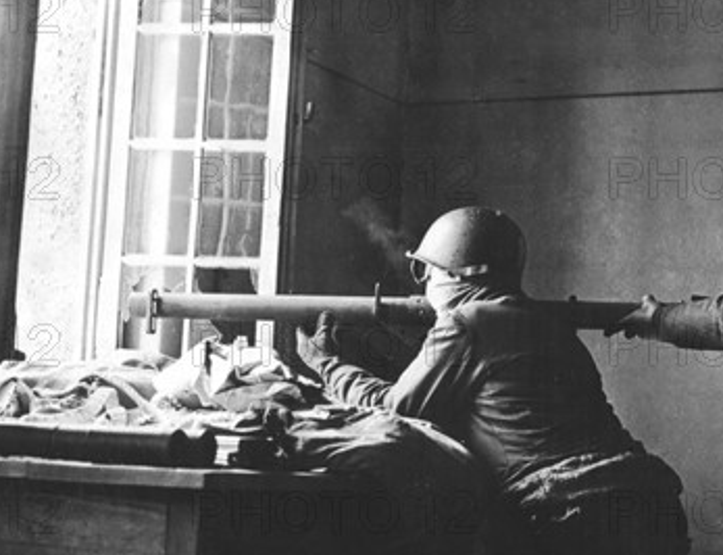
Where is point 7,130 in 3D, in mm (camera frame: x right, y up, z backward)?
(-1342, 556, -5275)

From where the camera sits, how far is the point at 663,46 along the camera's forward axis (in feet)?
21.8

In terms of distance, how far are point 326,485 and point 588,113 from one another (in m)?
3.63

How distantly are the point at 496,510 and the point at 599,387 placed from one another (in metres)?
0.63

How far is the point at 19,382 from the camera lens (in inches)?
178

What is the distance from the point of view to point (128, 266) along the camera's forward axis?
5357 mm

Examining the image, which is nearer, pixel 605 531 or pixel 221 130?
pixel 605 531

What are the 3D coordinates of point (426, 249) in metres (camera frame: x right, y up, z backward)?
(0.23, 0.10, -4.81)

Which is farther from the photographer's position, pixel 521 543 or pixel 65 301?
pixel 65 301

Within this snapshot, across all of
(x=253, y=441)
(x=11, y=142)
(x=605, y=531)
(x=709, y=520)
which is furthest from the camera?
(x=709, y=520)

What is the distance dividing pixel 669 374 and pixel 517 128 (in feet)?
4.79

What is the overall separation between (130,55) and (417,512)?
2450 millimetres

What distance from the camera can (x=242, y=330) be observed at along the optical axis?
5.36m

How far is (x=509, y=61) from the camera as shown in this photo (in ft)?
23.0

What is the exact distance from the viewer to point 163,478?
10.8 ft

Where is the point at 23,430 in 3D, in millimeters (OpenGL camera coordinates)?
(-865, -393, -3554)

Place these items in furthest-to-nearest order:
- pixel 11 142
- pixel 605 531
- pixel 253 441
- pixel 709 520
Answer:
pixel 709 520
pixel 11 142
pixel 605 531
pixel 253 441

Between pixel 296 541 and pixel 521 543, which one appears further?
pixel 521 543

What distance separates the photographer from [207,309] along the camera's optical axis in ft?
16.3

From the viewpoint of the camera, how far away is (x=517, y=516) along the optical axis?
4.31m

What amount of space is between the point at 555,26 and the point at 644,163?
0.87 metres

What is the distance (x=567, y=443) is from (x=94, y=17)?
2.55 m

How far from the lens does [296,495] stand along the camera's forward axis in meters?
3.60
